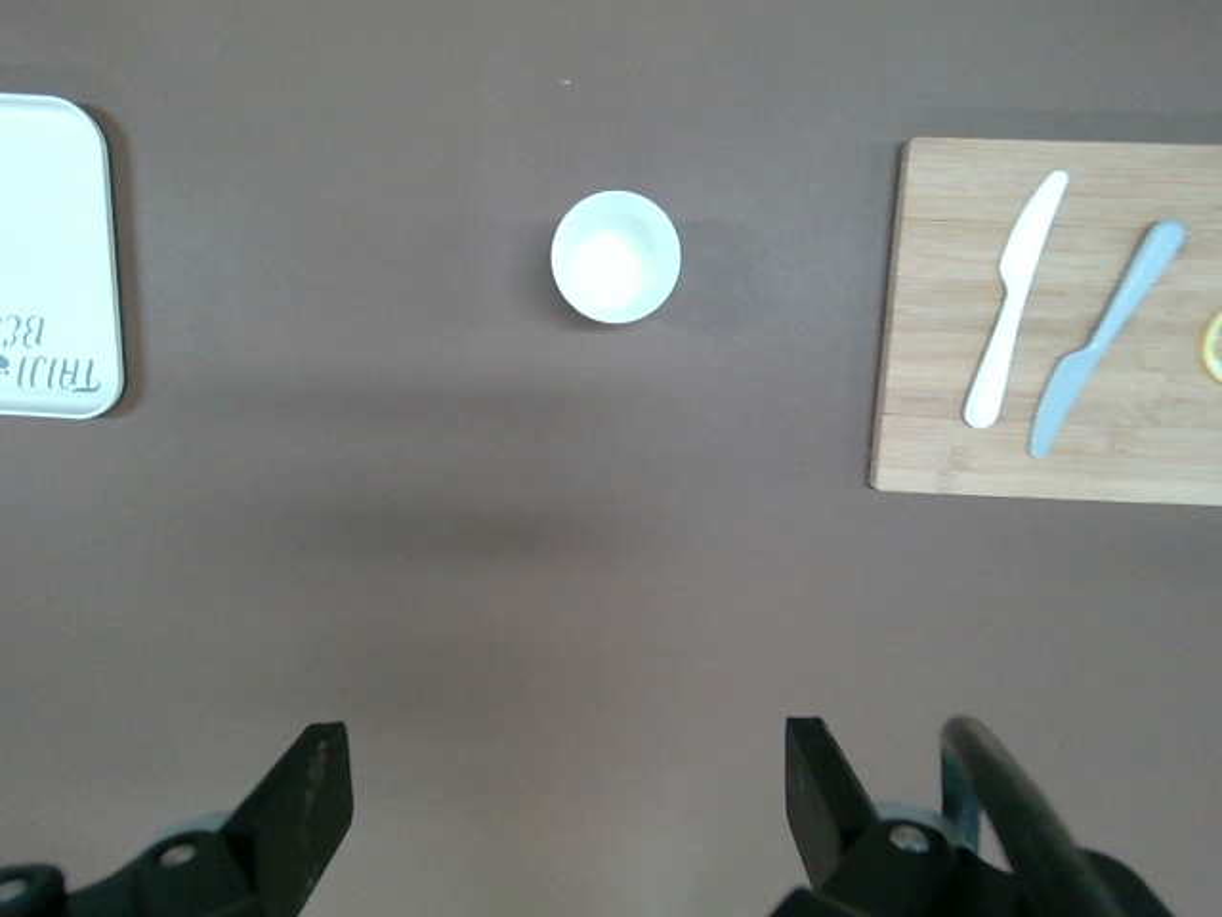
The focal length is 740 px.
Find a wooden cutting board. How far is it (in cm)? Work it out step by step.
Position in the image: (1138, 440)
Edges: (1045, 497), (1057, 142)
Span in the image = √((1057 - 1045)² + (497 - 142)²) = 355 px
True span ≈ 24.0 cm
Depth = focal length · true span / span in the image = 740 · 24.0 / 355 = 50.0 cm
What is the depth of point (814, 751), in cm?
13.1
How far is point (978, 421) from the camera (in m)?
0.514
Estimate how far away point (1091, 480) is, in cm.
52.2
